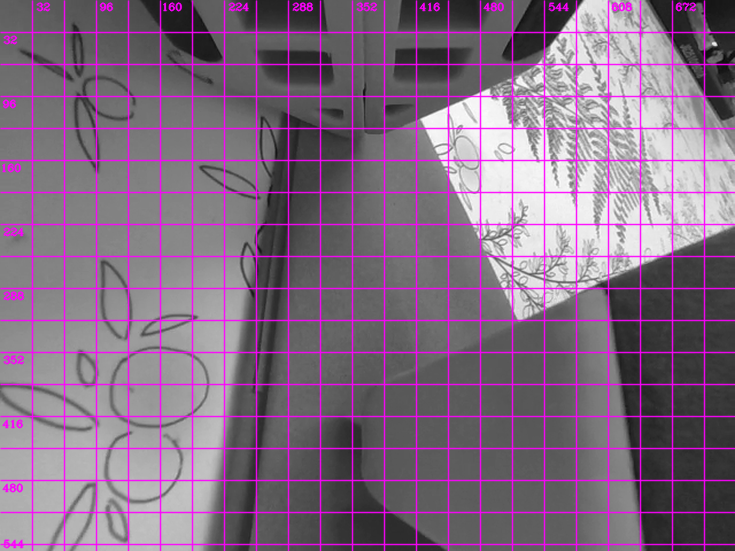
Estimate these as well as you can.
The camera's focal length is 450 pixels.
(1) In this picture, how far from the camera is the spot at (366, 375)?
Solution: 0.080 m or so.
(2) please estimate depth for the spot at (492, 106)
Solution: About 0.137 m.
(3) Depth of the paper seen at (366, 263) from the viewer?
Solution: About 0.086 m from the camera.
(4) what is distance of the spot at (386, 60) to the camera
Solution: It's roughly 0.064 m from the lens.
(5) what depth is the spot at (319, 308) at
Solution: Close to 0.077 m.
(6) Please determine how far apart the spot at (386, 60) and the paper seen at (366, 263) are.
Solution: Just about 0.036 m.
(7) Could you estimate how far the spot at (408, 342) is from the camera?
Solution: It's about 0.088 m away.
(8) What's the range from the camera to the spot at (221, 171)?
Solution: Depth: 0.074 m.
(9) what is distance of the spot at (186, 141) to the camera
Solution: The depth is 0.071 m.
